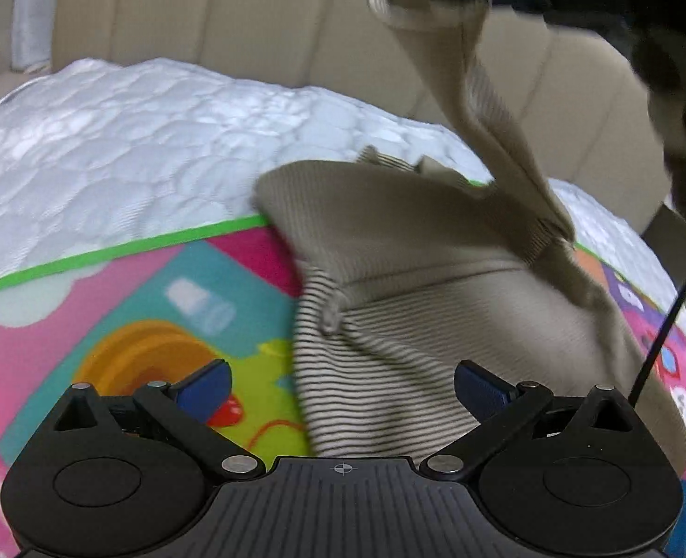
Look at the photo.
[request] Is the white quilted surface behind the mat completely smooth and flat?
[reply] No, it has a puffy, stitched texture.
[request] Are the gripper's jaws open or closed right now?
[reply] The gripper is open, with a wide gap between its two jaws.
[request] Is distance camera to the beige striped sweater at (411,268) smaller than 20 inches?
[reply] yes
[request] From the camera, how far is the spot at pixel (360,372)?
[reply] It's about 7.2 inches away.
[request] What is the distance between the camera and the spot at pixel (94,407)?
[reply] The depth is 2.7 inches.
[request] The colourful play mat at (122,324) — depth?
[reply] I'd say 6.5 inches.
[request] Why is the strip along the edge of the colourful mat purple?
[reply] It's green, not purple.
